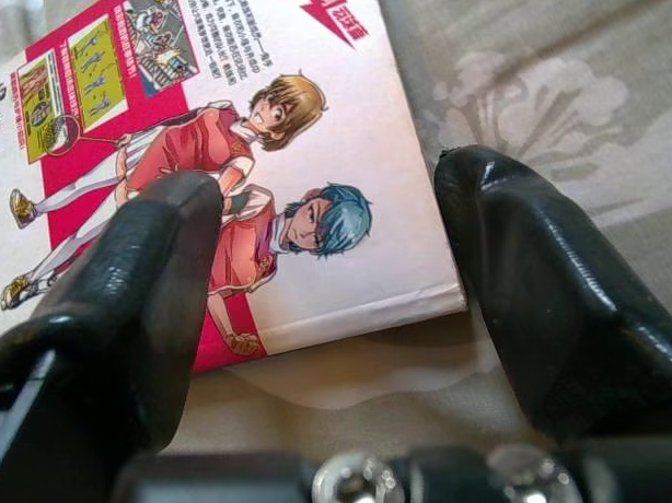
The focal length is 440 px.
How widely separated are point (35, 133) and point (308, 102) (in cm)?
12.0

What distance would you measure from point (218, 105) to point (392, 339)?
0.282 ft

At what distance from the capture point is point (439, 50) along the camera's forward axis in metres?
0.107

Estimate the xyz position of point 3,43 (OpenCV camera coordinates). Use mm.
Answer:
(-162, -102, 211)

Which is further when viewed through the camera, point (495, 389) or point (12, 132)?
point (12, 132)

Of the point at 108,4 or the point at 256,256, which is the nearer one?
the point at 256,256

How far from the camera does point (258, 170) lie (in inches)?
4.67

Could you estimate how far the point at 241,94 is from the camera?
0.421 ft

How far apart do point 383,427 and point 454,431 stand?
16 mm

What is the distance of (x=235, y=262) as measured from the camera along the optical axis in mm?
114

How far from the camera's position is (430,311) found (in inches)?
3.71

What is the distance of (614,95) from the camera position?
0.289ft

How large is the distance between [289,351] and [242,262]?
0.084 ft

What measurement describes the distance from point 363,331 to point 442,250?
0.025 meters

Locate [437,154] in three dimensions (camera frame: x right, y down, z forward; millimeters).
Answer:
(24, -23, 103)

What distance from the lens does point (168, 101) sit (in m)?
0.140

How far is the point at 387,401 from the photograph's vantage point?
3.89 inches

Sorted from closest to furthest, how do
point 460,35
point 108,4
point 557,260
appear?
point 557,260 < point 460,35 < point 108,4

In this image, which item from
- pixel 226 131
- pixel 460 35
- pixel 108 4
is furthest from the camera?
pixel 108 4

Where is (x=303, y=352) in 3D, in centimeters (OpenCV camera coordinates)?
(-0.8, 2.5, 10.9)

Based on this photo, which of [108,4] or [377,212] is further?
[108,4]

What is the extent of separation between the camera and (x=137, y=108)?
0.145 metres

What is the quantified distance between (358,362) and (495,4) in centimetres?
9.2
